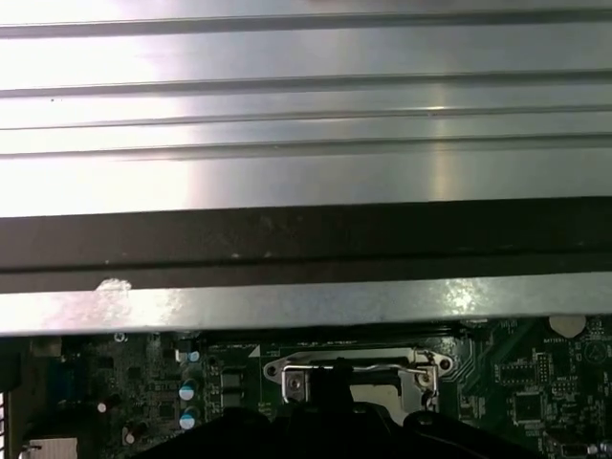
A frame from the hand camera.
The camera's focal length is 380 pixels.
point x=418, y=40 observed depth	23 centimeters
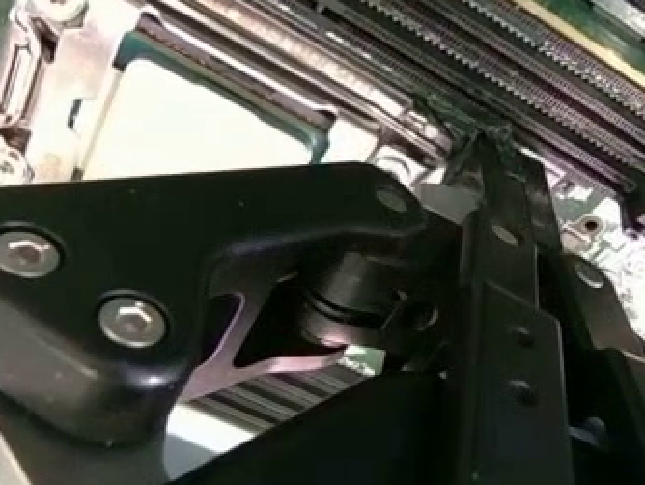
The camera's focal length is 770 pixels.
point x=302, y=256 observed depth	10 centimeters
